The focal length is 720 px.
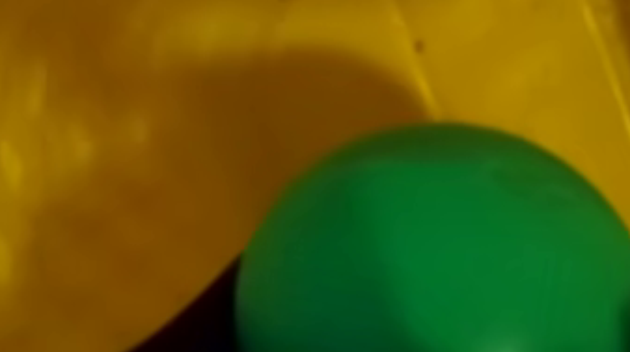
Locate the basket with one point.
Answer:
(51,118)

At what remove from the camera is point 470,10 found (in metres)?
0.181

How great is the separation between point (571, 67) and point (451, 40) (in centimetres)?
3.3

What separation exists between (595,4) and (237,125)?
0.324ft

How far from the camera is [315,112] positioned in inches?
7.34

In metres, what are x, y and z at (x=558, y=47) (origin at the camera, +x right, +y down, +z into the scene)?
(0.064, -0.034, 0.181)

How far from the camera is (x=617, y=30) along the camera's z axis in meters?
0.178

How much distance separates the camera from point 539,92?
185 millimetres

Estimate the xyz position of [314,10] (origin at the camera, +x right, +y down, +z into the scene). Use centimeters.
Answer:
(-0.1, -4.2, 18.1)

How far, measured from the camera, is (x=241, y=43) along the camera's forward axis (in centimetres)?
17.7

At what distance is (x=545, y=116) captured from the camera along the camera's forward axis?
0.610 feet

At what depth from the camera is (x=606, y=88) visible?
7.19 inches

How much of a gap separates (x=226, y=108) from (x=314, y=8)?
0.034 m

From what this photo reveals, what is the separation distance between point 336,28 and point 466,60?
3.5 cm

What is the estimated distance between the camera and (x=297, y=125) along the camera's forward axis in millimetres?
186
